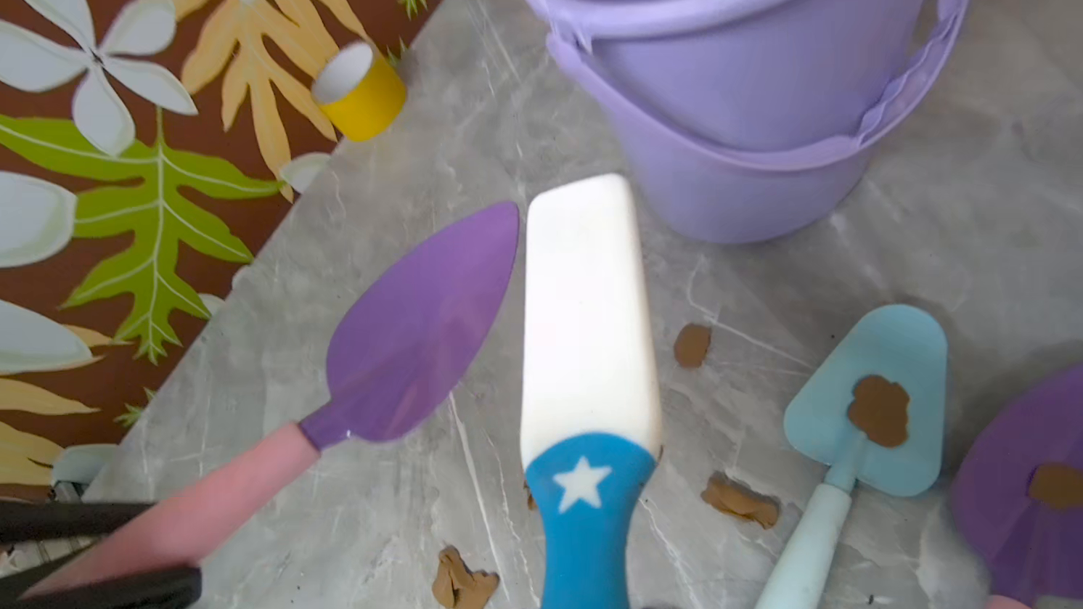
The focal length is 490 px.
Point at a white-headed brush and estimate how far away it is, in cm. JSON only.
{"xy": [587, 319], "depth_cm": 12.7}
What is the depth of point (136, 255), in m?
0.502
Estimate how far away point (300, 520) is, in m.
0.383
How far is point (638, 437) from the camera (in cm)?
10.9
